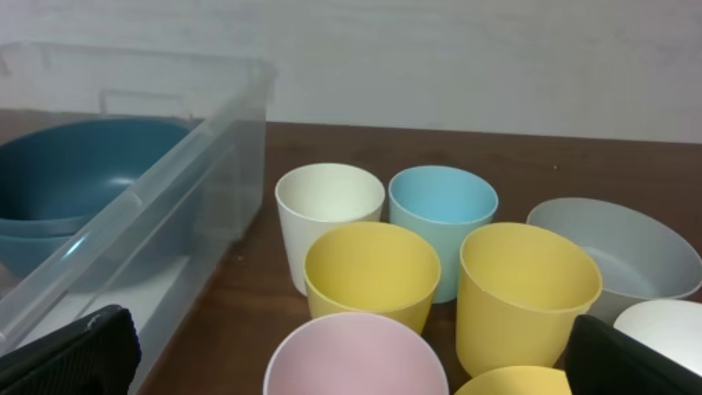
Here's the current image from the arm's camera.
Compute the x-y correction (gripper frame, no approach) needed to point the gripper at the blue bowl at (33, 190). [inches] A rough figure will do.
Shift 10 in left and 3 in down.

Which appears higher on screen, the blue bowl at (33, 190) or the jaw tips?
In the shot, the blue bowl at (33, 190) appears higher than the jaw tips.

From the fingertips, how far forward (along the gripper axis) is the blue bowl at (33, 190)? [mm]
Something like 251 mm.

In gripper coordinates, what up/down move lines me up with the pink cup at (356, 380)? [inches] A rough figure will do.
The gripper should go 5 in down.

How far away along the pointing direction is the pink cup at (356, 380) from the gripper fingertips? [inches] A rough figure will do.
4 in along the approach axis.

